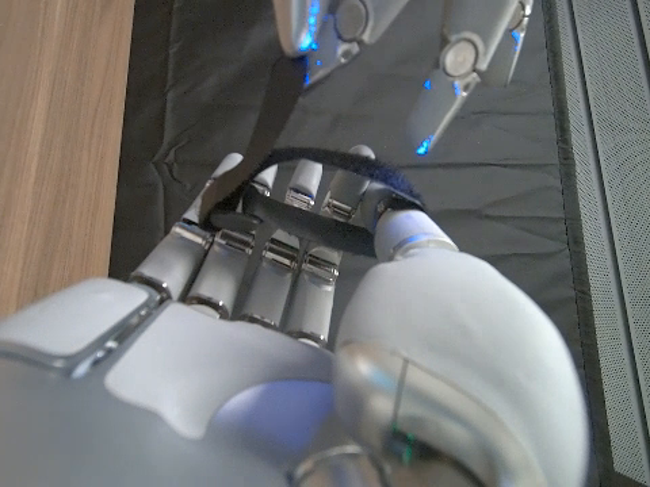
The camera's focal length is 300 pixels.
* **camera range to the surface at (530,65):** 67.9 cm
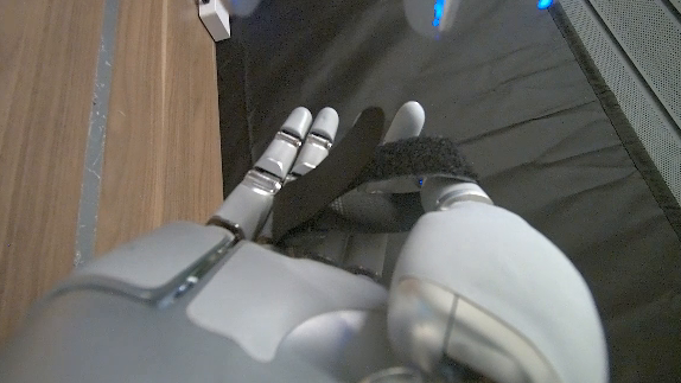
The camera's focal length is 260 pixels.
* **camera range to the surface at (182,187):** 46.0 cm
